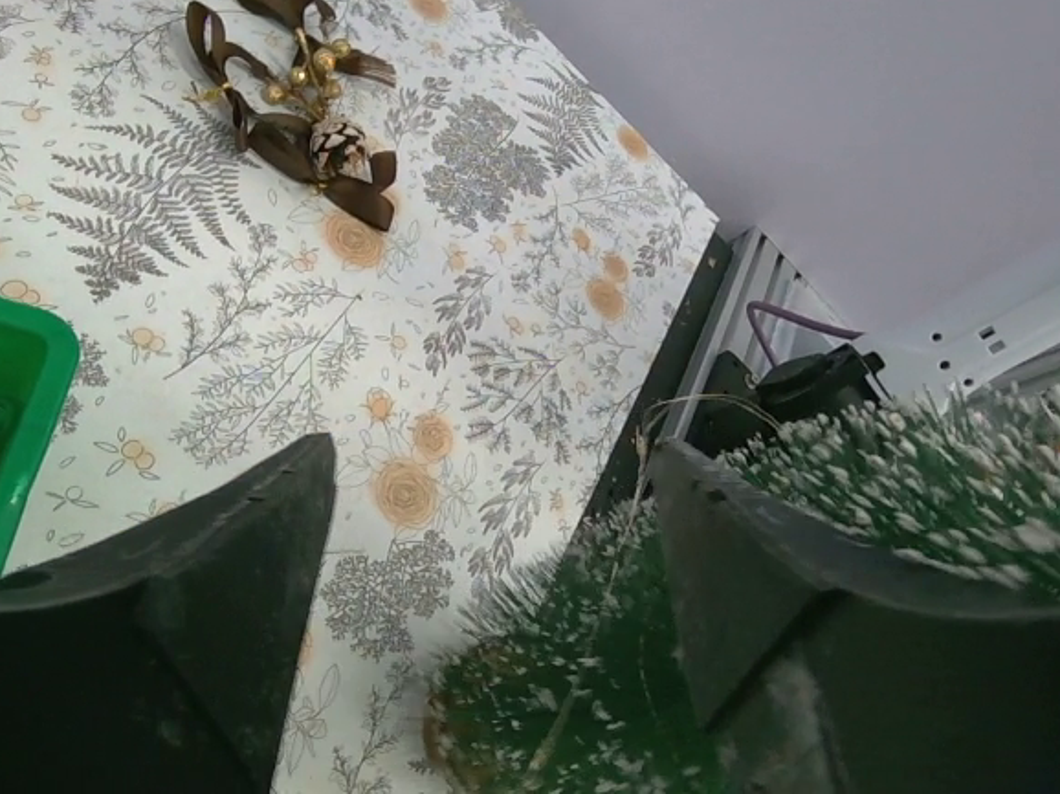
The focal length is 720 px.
Operator: How far away does the pinecone @ (340, 142) sit from the point where this was shot? No need to be exact.
Robot: 45 cm.
Operator: How wide is the pinecone @ (340, 142), so I know how far to open the claw? No need to be exact.
Robot: 3 cm.
